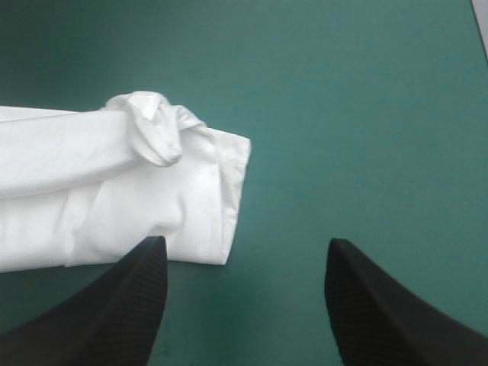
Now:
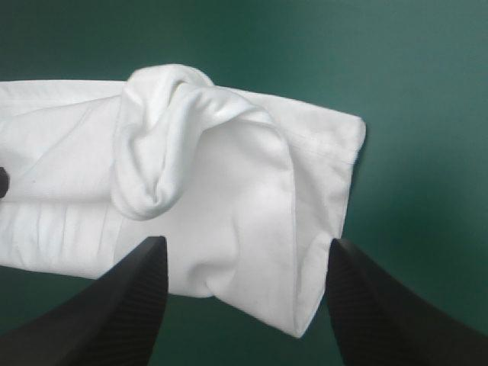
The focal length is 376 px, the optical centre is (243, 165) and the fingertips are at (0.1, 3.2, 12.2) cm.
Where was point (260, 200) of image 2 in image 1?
[197, 182]
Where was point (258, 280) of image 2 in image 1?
[197, 232]
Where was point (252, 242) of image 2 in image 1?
[192, 207]
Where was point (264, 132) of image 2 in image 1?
[204, 139]
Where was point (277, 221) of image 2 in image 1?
[209, 193]
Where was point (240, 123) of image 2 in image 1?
[191, 132]
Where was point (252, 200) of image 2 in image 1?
[192, 183]
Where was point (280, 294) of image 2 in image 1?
[212, 237]
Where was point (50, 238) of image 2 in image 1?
out of view
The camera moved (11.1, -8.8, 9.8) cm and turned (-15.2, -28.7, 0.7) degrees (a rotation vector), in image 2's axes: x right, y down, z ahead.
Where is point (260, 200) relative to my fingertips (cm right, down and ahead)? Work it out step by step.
Same point in image 1: (197, 182)
Lens distortion: small
With the camera's turn undone = (197, 182) rotated by (15.2, 28.7, -0.7) degrees = (395, 76)
Shift in x = 395 - 260 = 135 px
Pixels from centre = 395 - 243 = 152 px
Depth = (focal length * move right - pixels from centre * move ahead) / shift = (376 * 11.1 - 152 * 9.8) / 135 = (4173.6 - 1489.6) / 135 = 2684 / 135 = 19.9 cm
Right of the camera = (x - centre x) * depth / focal length = (260 - 243) * 19.9 / 376 = 0.9 cm
Down from the camera = (y - centre y) * depth / focal length = (200 - 165) * 19.9 / 376 = 1.9 cm
From the fingertips = (right, down, depth) - fingertips = (0.9, 1.9, 19.9) - (0.1, 3.2, 12.2) = (0.8, -1.3, 7.7) cm
Between the fingers? no
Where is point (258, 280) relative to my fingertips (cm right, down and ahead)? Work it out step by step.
Same point in image 1: (197, 232)
Lens distortion: small
With the camera's turn undone = (197, 232) rotated by (15.2, 28.7, -0.7) degrees = (394, 130)
Shift in y = 130 - 280 = -150 px
Pixels from centre = 130 - 165 = -35 px
Depth = (focal length * move down - pixels from centre * move ahead) / shift = (376 * (-8.8) - (-35) * 9.8) / (-150) = (-3308.8 - (-343)) / (-150) = -2965.8 / (-150) = 19.8 cm
Right of the camera = (x - centre x) * depth / focal length = (258 - 243) * 19.8 / 376 = 0.8 cm
Down from the camera = (y - centre y) * depth / focal length = (280 - 165) * 19.8 / 376 = 6.1 cm
From the fingertips = (right, down, depth) - fingertips = (0.8, 6.1, 19.8) - (0.1, 3.2, 12.2) = (0.7, 2.9, 7.6) cm
Between the fingers? no
